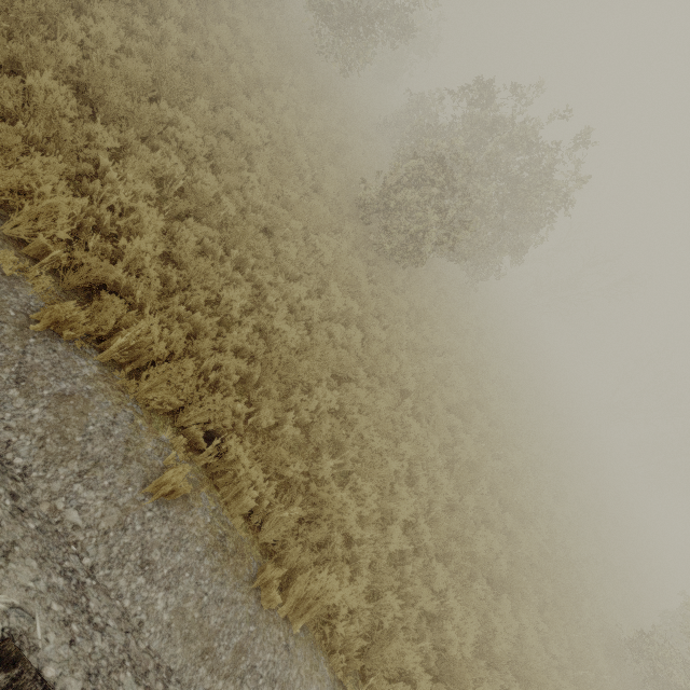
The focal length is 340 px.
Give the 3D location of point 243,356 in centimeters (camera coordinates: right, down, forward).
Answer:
(-173, 19, 586)

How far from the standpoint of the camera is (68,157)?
16.1 feet

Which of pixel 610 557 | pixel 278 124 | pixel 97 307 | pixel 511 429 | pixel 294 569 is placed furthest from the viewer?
pixel 610 557

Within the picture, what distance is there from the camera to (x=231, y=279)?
21.0ft

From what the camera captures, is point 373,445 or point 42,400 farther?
point 373,445

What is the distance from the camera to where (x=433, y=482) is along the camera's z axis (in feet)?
27.5

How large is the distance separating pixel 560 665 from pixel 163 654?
11.1m

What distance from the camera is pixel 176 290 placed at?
5402 mm

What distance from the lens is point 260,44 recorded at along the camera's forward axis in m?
12.2

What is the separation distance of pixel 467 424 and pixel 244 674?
894 centimetres

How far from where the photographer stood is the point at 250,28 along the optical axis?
40.4ft

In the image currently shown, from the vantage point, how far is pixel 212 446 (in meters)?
4.37

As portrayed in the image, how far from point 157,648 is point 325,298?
20.5 feet

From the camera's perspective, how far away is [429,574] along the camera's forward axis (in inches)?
263

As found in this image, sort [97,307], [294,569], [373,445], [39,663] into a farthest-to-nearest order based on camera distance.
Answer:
1. [373,445]
2. [294,569]
3. [97,307]
4. [39,663]

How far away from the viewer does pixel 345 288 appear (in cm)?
857

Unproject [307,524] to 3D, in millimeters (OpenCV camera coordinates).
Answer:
(-571, 2756, 5297)

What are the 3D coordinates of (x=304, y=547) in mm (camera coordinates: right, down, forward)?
(-571, 2854, 4871)

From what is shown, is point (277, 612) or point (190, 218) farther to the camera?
point (190, 218)

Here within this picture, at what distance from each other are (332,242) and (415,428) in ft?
17.3

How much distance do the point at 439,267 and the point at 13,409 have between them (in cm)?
1726

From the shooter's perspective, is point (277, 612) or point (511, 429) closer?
point (277, 612)

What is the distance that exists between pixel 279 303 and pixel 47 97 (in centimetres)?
416
